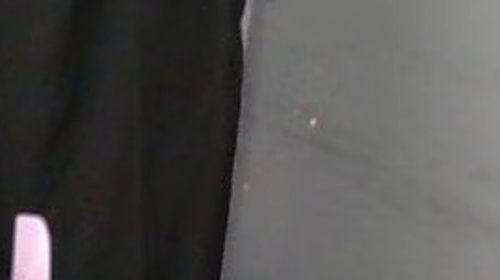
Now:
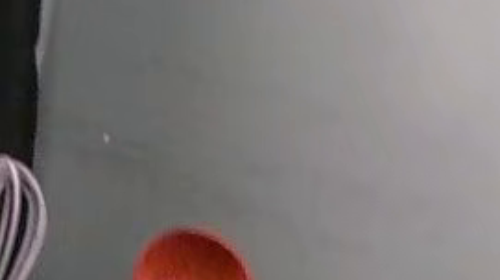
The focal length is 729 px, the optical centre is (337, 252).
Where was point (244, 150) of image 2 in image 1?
[470, 150]
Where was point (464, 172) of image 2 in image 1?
out of view
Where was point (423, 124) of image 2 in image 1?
out of view
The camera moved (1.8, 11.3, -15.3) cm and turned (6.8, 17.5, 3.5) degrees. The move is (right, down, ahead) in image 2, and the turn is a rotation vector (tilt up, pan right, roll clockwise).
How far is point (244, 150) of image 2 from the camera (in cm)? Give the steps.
Match in image 1: (470, 150)
Lens distortion: small
Without the rotation = (470, 150) rotated by (-6.8, -17.5, -3.5) degrees = (241, 237)
Shift in y = 237 − 150 = 87 px
Pixels from centre = 237 − 252 = -15 px
Depth = (focal length × move down − pixels from centre × move ahead) / shift = (729 × 11.3 − (-15) × (-15.3)) / 87 = (8237.7 − 229.5) / 87 = 8008.2 / 87 = 92.0 cm
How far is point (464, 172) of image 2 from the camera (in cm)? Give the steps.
Match in image 1: out of view, so can't triangulate
Depth by eye ≈ 82.2 cm
